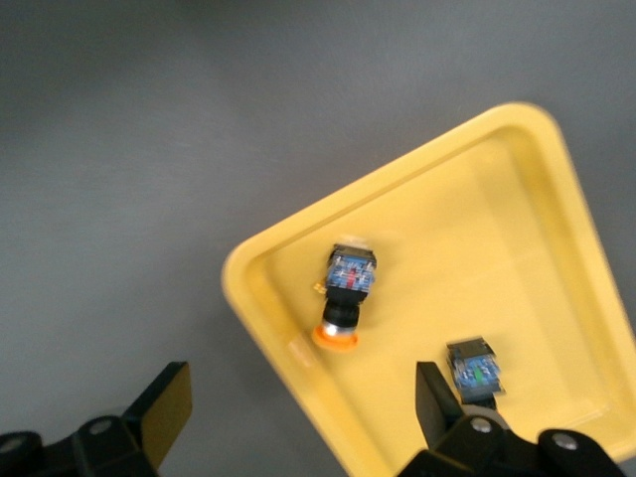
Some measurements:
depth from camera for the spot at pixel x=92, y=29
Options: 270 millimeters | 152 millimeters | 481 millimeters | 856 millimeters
270 millimeters

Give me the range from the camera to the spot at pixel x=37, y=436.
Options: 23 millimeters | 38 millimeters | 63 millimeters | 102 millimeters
102 millimeters

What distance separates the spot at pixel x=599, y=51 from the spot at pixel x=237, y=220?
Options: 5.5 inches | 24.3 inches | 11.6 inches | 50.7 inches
11.6 inches

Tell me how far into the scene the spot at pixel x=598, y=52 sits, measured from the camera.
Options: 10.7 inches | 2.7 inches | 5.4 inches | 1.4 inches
10.7 inches

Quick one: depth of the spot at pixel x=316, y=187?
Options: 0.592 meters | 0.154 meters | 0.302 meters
0.302 meters

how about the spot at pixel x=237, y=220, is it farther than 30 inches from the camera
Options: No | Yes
No

